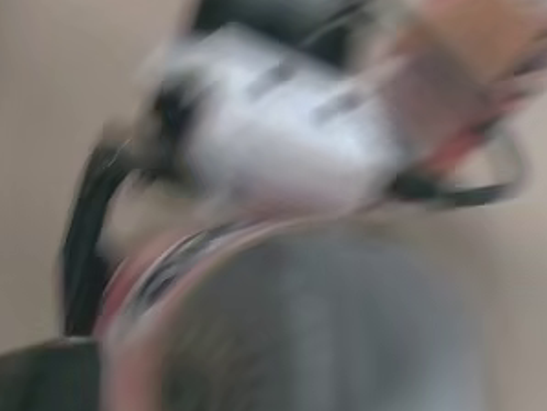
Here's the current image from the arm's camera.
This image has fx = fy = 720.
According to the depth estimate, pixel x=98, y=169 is 23.7cm from the camera.
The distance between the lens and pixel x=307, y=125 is 18.9cm.
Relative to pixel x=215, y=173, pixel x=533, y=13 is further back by 10.5cm.
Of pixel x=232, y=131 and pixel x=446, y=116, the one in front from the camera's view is pixel x=232, y=131.
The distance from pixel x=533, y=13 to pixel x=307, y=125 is 15.2cm.
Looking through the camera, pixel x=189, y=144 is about 19.5cm away.
